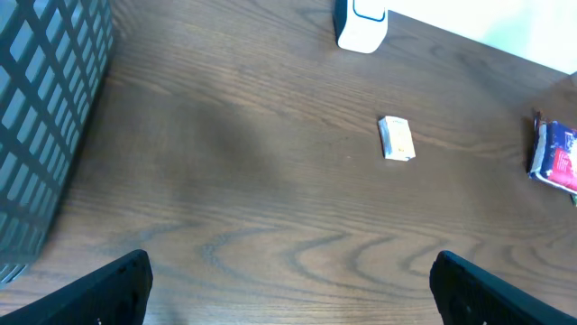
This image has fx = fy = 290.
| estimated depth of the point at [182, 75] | 17.3 inches |
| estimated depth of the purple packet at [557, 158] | 24.0 inches |
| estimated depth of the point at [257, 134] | 17.7 inches |
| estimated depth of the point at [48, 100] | 9.3 inches |
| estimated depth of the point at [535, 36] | 28.8 inches |
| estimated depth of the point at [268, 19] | 21.1 inches |
